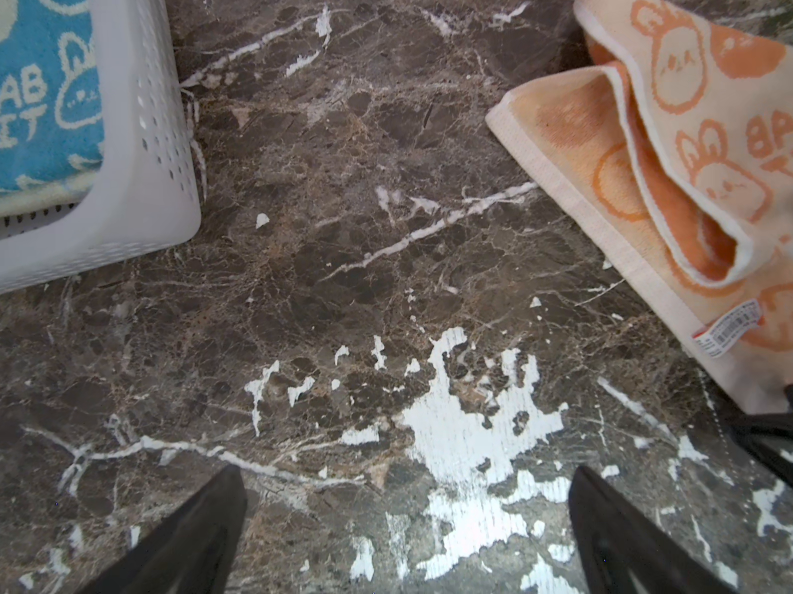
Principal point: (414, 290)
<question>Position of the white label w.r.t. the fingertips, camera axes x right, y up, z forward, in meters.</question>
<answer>(0.208, 0.036, 0.112)</answer>
